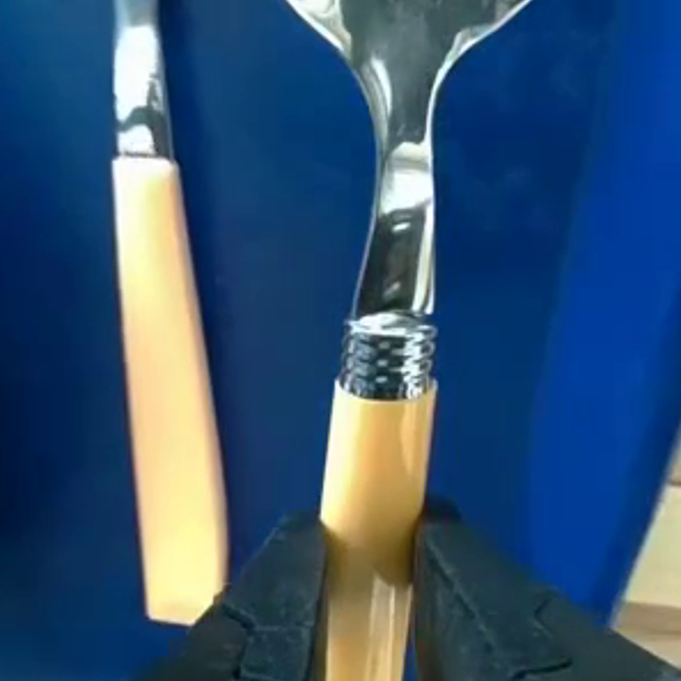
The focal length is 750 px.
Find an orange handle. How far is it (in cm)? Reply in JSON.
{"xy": [168, 381], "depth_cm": 15.4}
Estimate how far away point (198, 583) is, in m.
0.18
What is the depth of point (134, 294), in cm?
14.4
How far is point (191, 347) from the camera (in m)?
0.15
